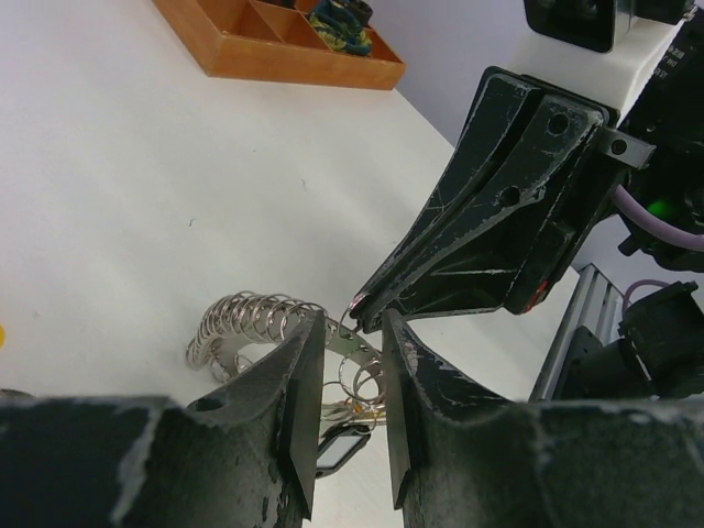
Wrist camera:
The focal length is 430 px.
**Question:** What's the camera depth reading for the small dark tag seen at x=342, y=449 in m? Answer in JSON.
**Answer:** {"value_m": 0.193}

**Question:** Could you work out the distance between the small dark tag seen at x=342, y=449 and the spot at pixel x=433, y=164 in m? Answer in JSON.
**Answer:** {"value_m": 0.506}

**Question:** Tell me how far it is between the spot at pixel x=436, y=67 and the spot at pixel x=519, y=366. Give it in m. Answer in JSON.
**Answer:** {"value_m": 0.521}

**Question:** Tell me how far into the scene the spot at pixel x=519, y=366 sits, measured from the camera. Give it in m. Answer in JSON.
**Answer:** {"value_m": 0.443}

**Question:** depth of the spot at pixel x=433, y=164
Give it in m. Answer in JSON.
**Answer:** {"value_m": 0.628}

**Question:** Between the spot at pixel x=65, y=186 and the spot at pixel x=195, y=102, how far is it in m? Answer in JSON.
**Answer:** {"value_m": 0.170}

